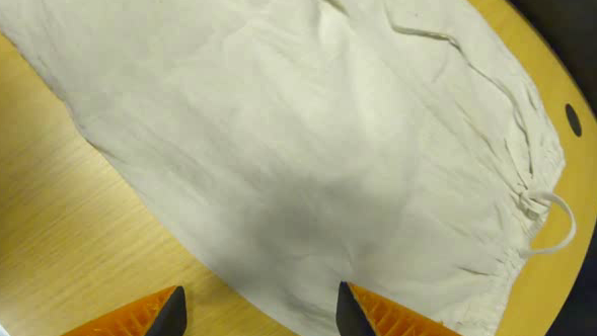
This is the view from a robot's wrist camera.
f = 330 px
Prompt: Could you estimate how far the table at (17,189) is from the camera in m?
Response: 0.130

Prompt: Can you tell how far point (71,313) is from the camera in m?
Response: 0.125

Prompt: What distance is the trousers at (271,88) from the camera at in m?
Response: 0.181

Prompt: camera to point (228,146) distance pls
(in m)
Response: 0.165

Prompt: Point (69,177) and point (152,9): which is further from the camera?
Response: point (152,9)

